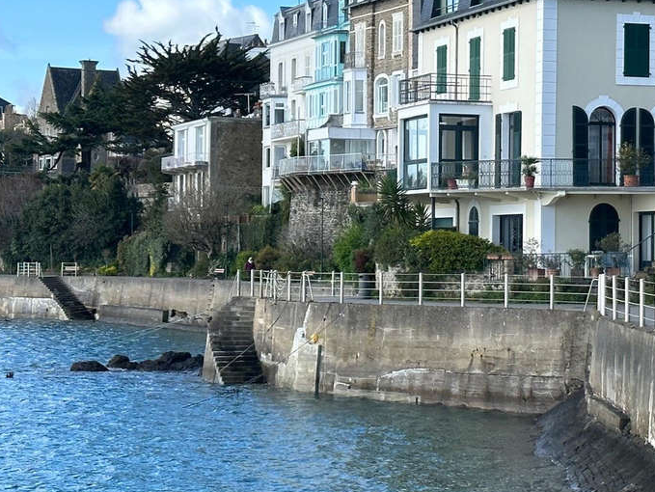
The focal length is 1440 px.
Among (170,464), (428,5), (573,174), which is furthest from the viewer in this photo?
(428,5)

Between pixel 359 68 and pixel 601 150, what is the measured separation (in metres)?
20.8

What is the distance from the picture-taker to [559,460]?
1024 inches

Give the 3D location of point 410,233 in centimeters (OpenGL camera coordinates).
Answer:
(252, 37, -4372)

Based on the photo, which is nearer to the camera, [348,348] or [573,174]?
[348,348]

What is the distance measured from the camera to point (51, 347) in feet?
185

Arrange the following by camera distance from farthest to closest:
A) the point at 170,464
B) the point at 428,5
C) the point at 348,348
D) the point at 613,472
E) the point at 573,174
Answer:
1. the point at 428,5
2. the point at 573,174
3. the point at 348,348
4. the point at 170,464
5. the point at 613,472

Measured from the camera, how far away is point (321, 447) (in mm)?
29249

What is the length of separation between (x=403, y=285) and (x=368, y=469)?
1397cm

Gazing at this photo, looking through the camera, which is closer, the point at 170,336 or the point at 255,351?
the point at 255,351

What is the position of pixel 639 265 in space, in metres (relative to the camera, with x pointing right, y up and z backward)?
(9.21, -0.59, -42.31)

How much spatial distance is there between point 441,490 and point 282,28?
54.4m

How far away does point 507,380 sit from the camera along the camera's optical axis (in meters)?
32.5

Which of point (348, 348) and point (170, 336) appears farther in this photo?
point (170, 336)

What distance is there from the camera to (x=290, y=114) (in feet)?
238

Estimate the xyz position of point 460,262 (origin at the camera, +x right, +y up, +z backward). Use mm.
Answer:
(3796, -482, -41004)

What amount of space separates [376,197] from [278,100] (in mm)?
19483

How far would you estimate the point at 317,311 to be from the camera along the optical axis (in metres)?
36.5

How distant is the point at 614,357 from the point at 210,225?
150 ft

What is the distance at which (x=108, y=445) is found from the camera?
31.3 metres

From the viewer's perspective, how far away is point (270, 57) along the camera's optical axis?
7889 cm

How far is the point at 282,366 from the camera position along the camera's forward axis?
3796cm

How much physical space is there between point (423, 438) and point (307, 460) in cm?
274
